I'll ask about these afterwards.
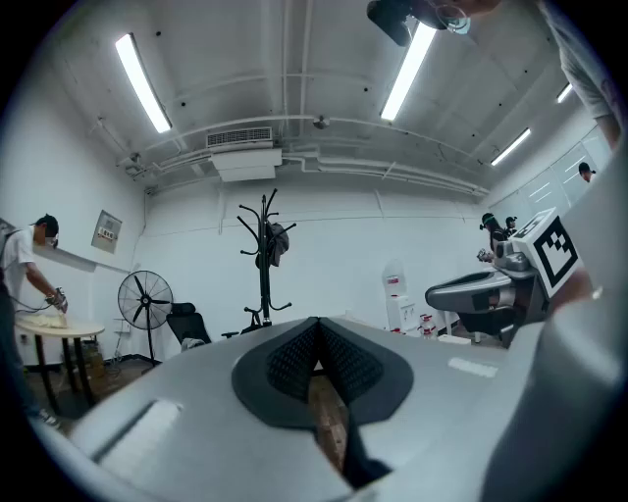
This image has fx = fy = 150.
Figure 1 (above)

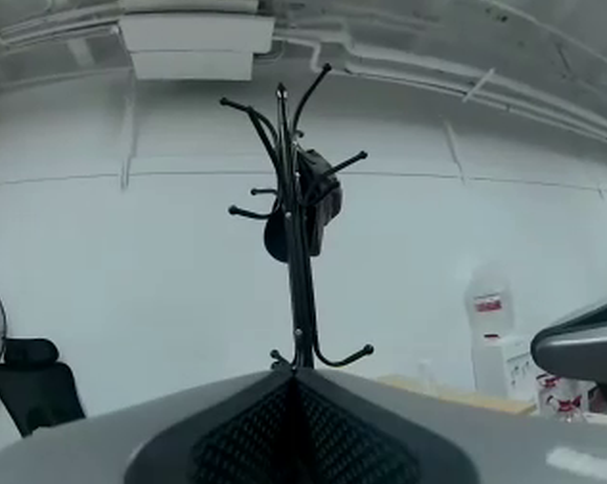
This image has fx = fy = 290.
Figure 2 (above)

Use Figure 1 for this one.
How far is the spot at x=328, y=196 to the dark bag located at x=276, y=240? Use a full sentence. Taking depth into account, the spot at x=328, y=196 and the dark bag located at x=276, y=240 are 1.7 meters apart.
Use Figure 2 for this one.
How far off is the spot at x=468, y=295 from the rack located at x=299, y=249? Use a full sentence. Measured in 3D, the distance from the rack located at x=299, y=249 to the spot at x=468, y=295 is 1.8 meters.
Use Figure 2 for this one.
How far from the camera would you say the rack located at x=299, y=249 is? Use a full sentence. The rack located at x=299, y=249 sits 0.6 meters from the camera.
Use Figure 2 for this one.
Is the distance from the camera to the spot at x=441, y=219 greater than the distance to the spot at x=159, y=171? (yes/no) Yes.
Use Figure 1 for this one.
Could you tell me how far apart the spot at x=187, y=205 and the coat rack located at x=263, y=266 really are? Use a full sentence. The vector from the spot at x=187, y=205 to the coat rack located at x=263, y=266 has a length of 2.3 meters.
